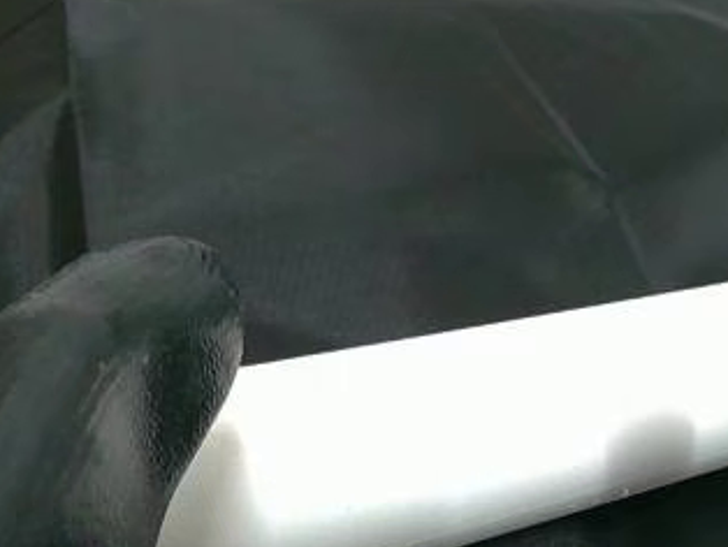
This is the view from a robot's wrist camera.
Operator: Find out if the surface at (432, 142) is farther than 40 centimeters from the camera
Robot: no
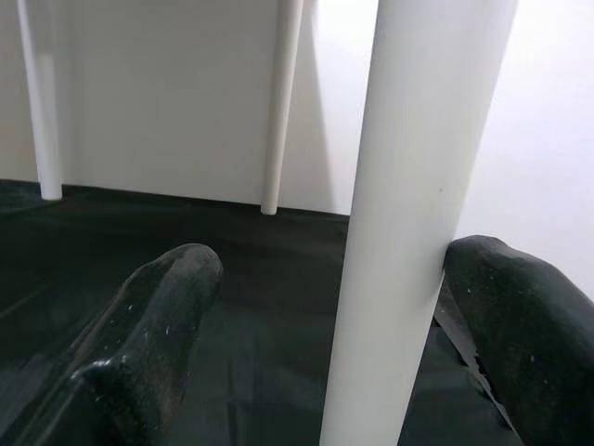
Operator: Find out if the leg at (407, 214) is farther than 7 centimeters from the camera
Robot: yes
